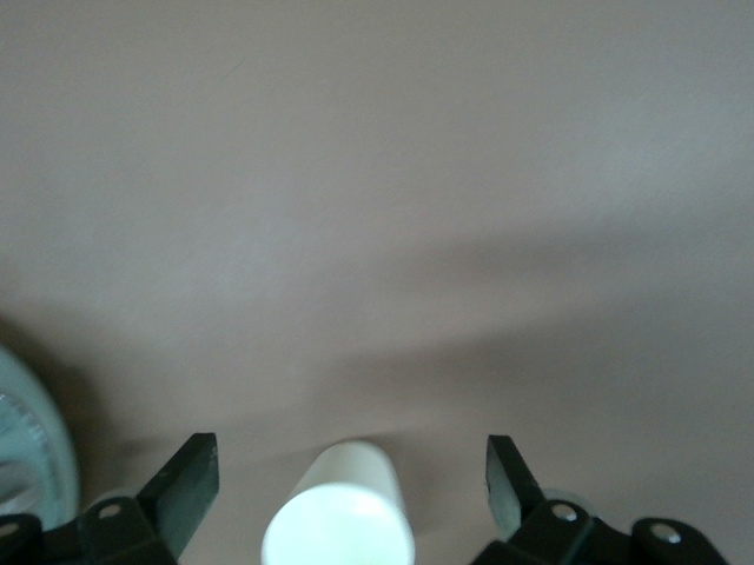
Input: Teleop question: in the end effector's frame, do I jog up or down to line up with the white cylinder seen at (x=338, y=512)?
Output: Down
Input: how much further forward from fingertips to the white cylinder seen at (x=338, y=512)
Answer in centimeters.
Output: 6.3 cm
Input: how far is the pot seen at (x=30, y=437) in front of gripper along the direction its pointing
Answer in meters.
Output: 0.098 m
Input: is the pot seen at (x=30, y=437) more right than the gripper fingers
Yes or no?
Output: No
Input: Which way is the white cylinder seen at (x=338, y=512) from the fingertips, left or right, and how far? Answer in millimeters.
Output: Left: 11 mm
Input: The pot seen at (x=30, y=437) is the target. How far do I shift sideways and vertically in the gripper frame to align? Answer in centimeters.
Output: Left: 19.5 cm / down: 3.4 cm
